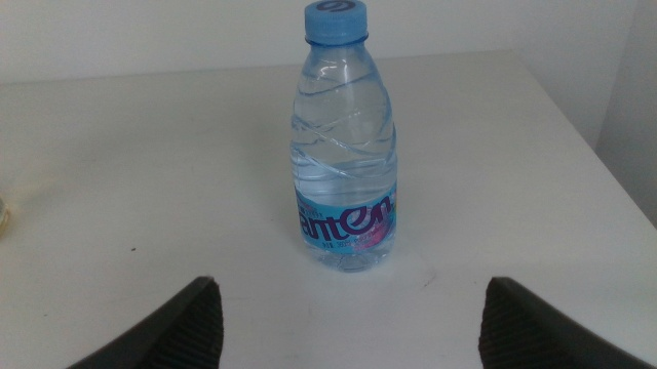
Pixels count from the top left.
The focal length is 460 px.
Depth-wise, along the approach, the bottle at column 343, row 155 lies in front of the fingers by 15.0 centimetres.
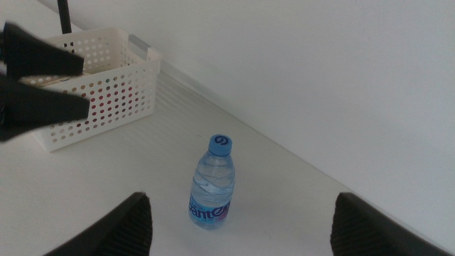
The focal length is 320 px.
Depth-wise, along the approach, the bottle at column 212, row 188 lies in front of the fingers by 29.3 centimetres.
